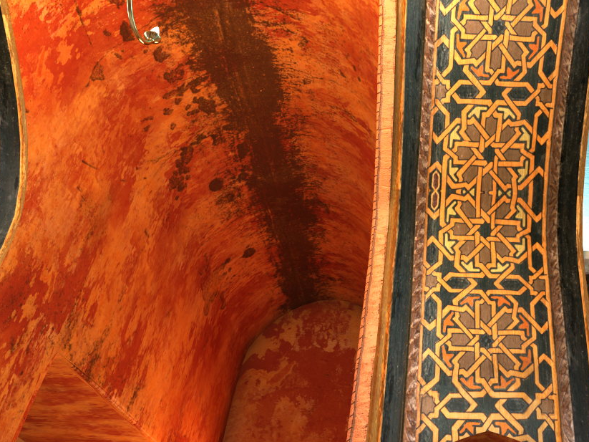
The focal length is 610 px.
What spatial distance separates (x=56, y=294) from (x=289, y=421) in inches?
156

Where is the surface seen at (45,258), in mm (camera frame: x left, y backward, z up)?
(1436, -4180, -237)

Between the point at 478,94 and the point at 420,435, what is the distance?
187 cm

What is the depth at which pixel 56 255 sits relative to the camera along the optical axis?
4288 mm

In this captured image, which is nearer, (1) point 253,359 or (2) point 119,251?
(2) point 119,251

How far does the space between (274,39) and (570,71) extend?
8.71ft

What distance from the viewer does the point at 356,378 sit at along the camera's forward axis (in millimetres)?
3050

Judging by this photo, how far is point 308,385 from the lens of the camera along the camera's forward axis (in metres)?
7.70

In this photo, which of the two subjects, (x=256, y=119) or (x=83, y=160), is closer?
(x=83, y=160)

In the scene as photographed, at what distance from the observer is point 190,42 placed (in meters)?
5.06

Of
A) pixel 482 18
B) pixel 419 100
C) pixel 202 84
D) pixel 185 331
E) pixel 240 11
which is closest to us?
pixel 482 18

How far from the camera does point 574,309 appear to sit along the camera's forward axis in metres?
3.02

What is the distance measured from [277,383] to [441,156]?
16.5ft

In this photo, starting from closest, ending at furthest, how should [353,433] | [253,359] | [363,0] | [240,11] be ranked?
[353,433]
[363,0]
[240,11]
[253,359]

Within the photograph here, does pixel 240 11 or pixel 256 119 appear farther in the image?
pixel 256 119

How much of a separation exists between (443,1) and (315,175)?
3.31 m

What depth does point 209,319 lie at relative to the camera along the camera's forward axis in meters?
6.87

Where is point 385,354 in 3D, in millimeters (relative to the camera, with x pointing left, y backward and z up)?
(-460, -3064, -679)

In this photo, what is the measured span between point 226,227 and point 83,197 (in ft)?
7.14

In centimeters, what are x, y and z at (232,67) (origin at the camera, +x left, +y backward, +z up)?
(50, -536, 125)

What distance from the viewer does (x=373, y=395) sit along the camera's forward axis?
9.66 feet

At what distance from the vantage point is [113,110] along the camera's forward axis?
15.9ft

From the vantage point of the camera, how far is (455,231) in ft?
11.2
